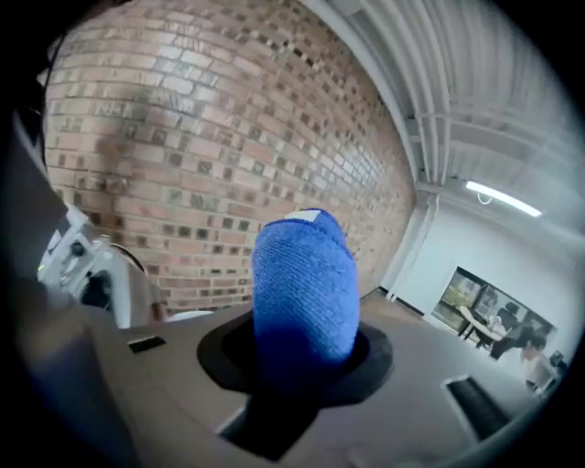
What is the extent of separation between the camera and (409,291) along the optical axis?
2417 millimetres

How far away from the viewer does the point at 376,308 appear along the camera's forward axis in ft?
7.304

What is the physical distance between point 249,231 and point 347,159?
74.4 centimetres

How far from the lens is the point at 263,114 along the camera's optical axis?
0.442 metres

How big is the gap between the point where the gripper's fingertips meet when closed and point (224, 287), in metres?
0.672

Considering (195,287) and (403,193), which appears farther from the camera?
(403,193)

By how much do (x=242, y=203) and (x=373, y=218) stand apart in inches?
51.20

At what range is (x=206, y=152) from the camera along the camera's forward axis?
0.395m

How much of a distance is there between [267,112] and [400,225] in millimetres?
2774

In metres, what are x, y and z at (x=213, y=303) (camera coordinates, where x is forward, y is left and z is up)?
(0.626, 0.422, -0.376)

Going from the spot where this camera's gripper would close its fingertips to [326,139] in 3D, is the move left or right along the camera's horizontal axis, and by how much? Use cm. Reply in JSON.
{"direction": "right", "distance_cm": 18.8}

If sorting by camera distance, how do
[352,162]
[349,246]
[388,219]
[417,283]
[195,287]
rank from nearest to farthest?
1. [195,287]
2. [352,162]
3. [349,246]
4. [388,219]
5. [417,283]

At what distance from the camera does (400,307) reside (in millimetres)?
2387

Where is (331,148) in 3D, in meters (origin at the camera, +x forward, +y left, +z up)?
(0.689, -0.215, 0.471)

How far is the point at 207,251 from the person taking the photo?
0.531 meters

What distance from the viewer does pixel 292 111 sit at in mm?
492

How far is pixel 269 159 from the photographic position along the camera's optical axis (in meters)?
0.535

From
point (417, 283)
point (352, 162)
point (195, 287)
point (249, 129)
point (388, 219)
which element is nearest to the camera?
point (249, 129)

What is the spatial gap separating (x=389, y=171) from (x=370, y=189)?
1.467 ft

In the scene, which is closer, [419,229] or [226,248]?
[226,248]

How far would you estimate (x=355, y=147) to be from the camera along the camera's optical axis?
2.592ft

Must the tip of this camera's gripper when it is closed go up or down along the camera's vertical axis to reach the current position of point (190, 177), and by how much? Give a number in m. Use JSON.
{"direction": "up", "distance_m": 0.245}

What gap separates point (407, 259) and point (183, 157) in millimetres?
3694

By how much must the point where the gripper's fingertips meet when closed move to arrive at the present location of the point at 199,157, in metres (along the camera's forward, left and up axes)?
(0.284, 0.317, 0.313)

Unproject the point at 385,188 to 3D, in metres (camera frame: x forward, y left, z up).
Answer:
(1.264, -0.976, 0.462)

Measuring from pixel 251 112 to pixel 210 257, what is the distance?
614 millimetres
